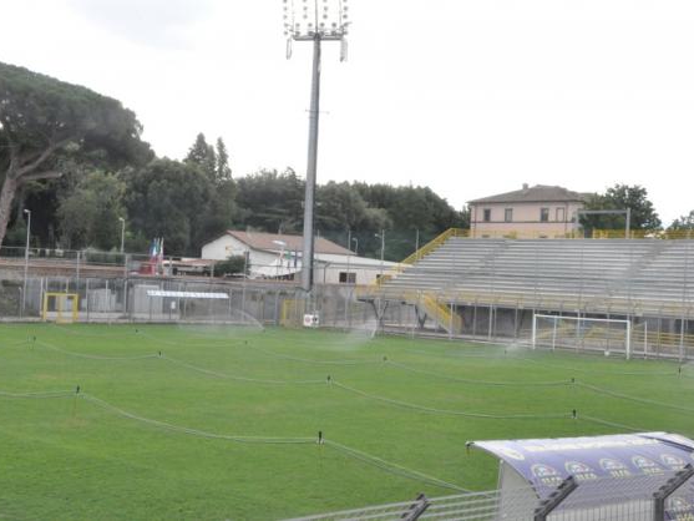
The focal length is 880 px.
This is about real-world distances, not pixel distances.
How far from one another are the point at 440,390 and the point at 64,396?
8.58 metres

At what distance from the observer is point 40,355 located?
24.4m

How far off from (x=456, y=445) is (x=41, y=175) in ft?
154

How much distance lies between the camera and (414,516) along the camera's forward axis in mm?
4949

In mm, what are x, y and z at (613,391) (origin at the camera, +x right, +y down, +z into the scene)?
(6586, 3247, 21734)

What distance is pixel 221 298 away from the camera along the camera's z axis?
44.3 m

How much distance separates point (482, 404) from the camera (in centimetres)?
1854

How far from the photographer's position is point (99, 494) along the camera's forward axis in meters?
9.87

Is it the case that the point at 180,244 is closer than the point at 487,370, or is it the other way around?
the point at 487,370

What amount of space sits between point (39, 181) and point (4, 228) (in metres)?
10.1

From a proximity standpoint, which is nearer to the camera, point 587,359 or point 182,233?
point 587,359

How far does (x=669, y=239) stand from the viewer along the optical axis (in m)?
45.5

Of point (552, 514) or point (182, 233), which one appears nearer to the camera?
point (552, 514)

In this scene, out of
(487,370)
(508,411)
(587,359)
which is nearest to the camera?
(508,411)

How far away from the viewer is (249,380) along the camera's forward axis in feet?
68.0

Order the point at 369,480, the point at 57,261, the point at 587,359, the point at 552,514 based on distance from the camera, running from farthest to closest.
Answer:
the point at 57,261
the point at 587,359
the point at 369,480
the point at 552,514

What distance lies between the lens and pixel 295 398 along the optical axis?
1813 cm

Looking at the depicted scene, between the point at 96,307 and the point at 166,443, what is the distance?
30.9 meters

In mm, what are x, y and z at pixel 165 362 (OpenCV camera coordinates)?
(-5029, 2807, 24204)

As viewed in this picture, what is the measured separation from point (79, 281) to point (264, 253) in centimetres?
2889

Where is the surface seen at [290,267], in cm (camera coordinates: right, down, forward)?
(-409, 50, 6396)

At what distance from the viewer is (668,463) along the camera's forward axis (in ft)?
23.9

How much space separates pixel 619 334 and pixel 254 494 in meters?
29.5
